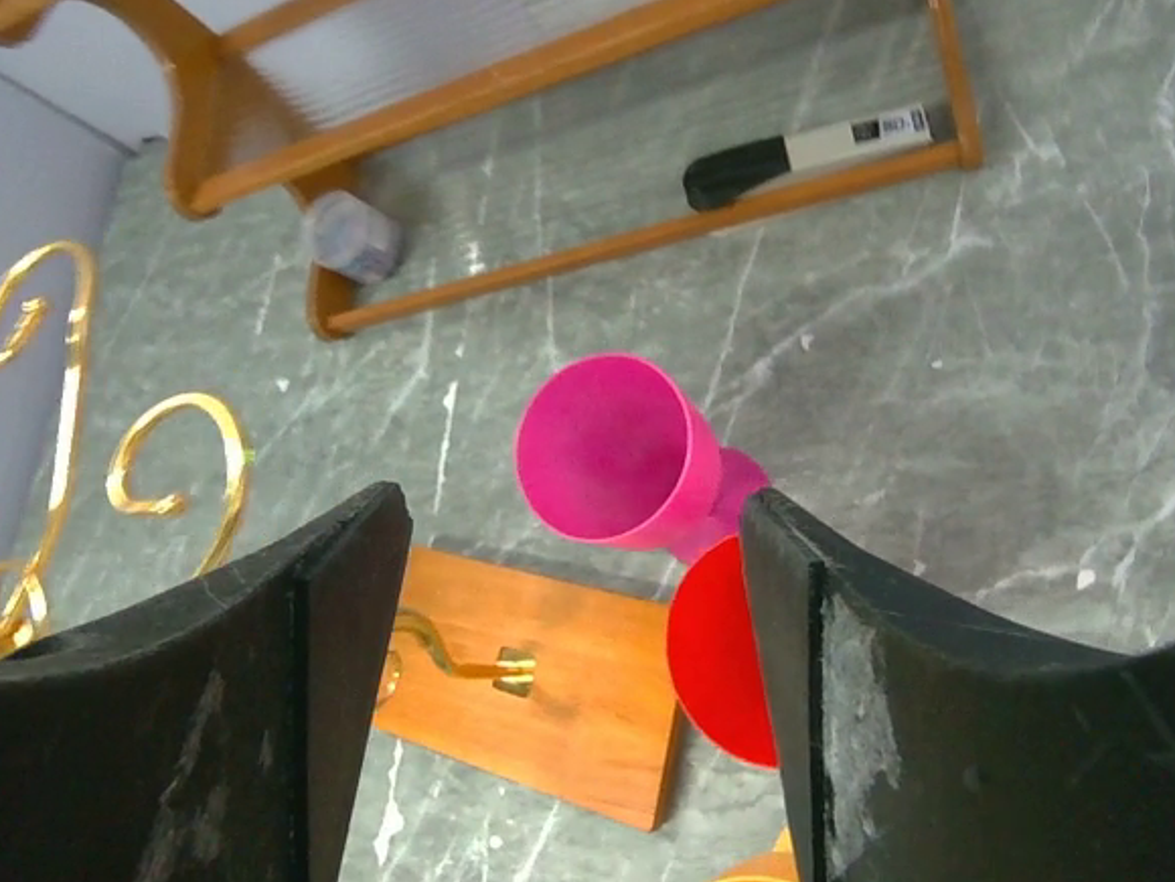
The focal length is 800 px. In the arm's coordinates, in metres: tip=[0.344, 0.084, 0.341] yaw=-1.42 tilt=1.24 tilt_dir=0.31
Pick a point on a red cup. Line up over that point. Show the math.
Red cup: at (714, 659)
Going straight down, the gripper lands at: (861, 606)
Offset right in the image: about -0.039 m
Offset up in the image: about -0.029 m
Image right, in the arm's axes = (cos(yaw), sin(yaw)) = (cos(-1.42), sin(-1.42)) = (0.150, -0.989)
Image up, in the arm's axes = (-sin(yaw), cos(yaw)) = (0.989, 0.150)
Move = offset right * image right + offset up * image up = -0.039 * (0.150, -0.989) + (-0.029) * (0.989, 0.150) = (-0.035, 0.034) m
Target = tip + move = (0.344, 0.084) + (-0.035, 0.034) = (0.309, 0.118) m
Distance to move = sqrt((-0.035)^2 + 0.034^2) = 0.049 m
Lined up before moving (within 0.02 m)? 0.049 >= 0.02, so no
